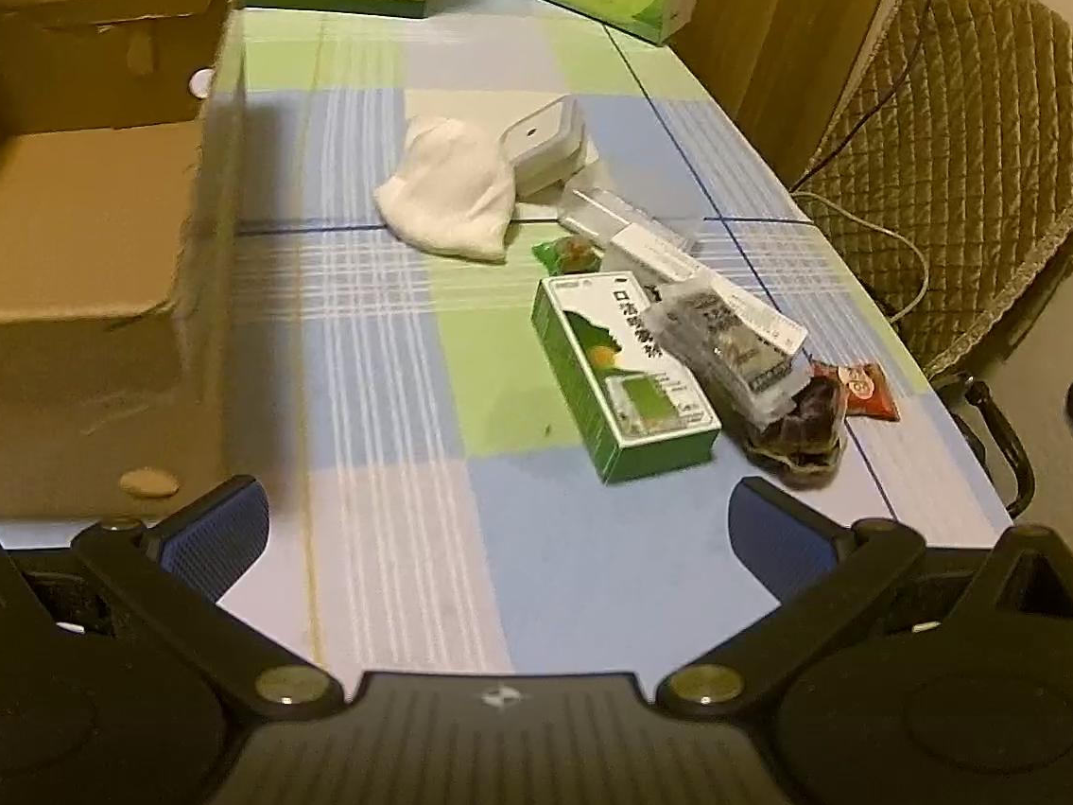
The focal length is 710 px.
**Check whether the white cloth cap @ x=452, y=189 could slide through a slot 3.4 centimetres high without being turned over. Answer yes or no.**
no

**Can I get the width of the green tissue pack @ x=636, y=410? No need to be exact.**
I'd put it at 6 centimetres.

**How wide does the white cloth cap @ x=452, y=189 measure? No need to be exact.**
I'd estimate 8 centimetres.

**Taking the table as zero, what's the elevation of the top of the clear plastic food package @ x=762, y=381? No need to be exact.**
It reaches 5 centimetres.

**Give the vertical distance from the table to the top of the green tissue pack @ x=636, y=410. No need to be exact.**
Its top is 3 centimetres up.

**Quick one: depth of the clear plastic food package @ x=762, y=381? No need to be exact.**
About 32 centimetres from the camera.

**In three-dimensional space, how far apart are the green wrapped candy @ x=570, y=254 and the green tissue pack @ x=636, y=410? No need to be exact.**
That's roughly 13 centimetres.

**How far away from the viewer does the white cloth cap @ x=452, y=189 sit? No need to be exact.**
I'd estimate 43 centimetres.

